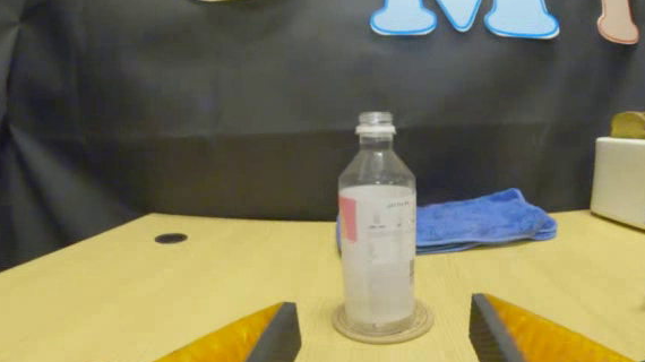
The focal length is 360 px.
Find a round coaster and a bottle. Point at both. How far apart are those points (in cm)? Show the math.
Round coaster: at (420, 325), depth ≈ 29.0 cm
Bottle: at (375, 183), depth ≈ 26.8 cm
Gap across the image ≈ 15.7 cm
Depth gap = 29.0 − 26.8 = 2.2 cm
Distance = √(gap across the image² + depth gap²) = √(15.7² + 2.2²) = 15.9 cm
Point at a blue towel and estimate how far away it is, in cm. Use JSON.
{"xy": [490, 220], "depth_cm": 54.4}
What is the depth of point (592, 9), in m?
0.625
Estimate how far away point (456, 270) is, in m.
0.425
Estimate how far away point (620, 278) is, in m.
0.329
